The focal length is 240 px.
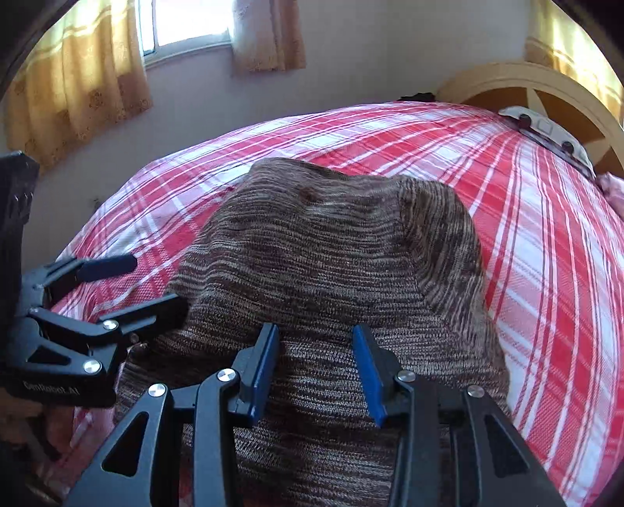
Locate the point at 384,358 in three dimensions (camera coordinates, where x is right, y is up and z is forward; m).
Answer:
(0.027, -0.034, 0.084)

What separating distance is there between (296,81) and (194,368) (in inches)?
58.78

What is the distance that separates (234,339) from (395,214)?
123 mm

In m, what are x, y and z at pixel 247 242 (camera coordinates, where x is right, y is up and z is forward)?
(-0.037, 0.015, 0.131)

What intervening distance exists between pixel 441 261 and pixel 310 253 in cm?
8.1

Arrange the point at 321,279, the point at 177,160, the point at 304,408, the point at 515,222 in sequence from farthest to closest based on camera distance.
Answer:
the point at 177,160 > the point at 515,222 > the point at 321,279 > the point at 304,408

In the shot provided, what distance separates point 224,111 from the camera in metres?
0.965

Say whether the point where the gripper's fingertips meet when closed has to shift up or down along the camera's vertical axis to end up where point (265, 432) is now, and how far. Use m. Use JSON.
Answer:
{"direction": "down", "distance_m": 0.038}

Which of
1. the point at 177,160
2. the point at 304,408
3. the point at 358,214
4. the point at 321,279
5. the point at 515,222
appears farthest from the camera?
the point at 177,160

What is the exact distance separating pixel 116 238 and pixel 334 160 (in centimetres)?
29.2

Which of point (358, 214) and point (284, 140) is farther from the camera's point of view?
point (284, 140)

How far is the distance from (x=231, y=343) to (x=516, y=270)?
237 mm

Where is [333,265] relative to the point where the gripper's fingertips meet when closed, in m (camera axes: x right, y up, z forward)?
(0.010, 0.038, 0.002)

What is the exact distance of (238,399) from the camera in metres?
0.067

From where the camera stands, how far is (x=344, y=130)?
0.379 meters

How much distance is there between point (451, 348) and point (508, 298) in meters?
0.105

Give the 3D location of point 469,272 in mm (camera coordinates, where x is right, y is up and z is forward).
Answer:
(98, -3, 128)

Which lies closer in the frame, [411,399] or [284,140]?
[411,399]

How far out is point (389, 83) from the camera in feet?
4.823

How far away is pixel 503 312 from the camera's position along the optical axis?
5.45 inches

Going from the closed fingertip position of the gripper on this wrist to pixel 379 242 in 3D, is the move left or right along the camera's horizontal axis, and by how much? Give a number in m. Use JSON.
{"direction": "right", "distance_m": 0.039}

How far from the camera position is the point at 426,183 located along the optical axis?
0.560 feet

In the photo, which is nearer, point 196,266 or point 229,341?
point 229,341

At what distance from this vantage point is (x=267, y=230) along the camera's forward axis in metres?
0.136

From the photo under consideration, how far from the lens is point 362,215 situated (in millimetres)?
153

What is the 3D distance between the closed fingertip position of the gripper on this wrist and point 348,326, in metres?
0.024

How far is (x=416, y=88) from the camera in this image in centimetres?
131.8
